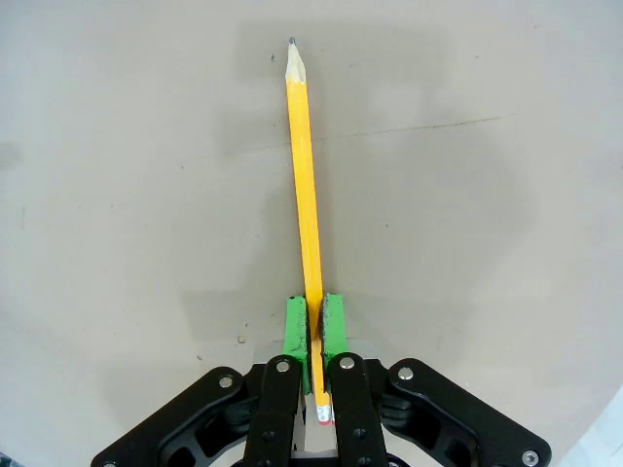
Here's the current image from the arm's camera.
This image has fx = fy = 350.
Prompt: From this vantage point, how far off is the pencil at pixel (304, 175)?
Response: 4.9 in.

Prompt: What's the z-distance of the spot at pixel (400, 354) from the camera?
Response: 6.4 in.

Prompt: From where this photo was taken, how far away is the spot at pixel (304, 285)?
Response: 5.8 in.

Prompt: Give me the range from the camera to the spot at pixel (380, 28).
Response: 4.2 in.

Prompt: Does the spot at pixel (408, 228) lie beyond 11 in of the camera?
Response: No.

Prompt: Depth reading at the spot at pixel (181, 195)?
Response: 5.1 in.

